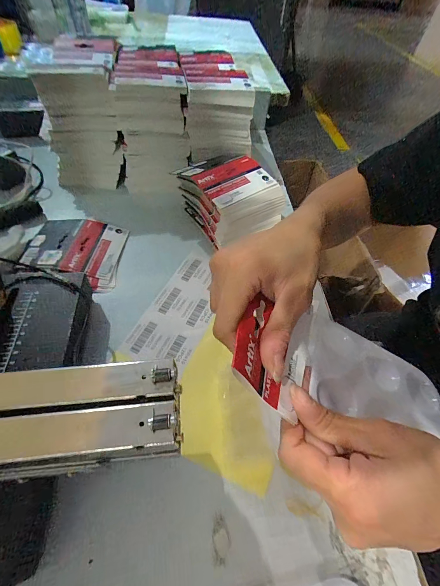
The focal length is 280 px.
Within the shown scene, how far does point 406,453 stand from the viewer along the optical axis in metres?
0.14

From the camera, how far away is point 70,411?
17.6 cm

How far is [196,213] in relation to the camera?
1.390 ft

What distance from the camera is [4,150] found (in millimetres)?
463

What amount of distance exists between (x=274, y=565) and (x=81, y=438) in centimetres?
18.6

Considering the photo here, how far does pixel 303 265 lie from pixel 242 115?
35.6 cm

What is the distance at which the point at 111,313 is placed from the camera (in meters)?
0.34

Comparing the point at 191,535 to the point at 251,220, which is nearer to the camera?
the point at 191,535

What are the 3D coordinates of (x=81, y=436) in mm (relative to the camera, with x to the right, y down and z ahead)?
(-84, 87, 168)

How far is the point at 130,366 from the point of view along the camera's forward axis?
0.19 metres

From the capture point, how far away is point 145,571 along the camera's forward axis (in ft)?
0.70

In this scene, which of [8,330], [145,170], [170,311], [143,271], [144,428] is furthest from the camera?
[145,170]

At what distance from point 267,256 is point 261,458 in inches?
7.92

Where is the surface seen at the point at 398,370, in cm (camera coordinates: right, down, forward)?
(14.6, 6.3, 22.9)

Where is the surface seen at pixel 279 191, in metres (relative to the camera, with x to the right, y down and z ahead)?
(0.082, -0.141, 0.384)

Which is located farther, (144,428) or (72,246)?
(72,246)

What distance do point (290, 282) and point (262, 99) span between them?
620 millimetres

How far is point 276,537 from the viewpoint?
0.760 feet

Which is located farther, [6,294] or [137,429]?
[6,294]

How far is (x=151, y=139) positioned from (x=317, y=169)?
0.59 meters

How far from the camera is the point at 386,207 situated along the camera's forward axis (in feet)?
1.02

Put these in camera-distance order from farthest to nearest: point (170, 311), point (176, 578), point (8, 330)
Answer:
point (170, 311), point (8, 330), point (176, 578)
